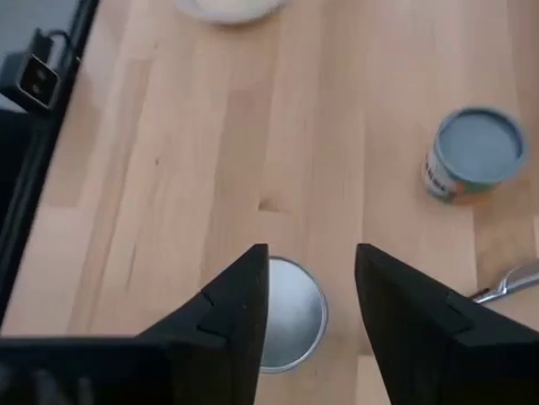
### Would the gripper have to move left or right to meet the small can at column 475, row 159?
right

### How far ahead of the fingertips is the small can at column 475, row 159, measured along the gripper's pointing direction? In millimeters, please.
175

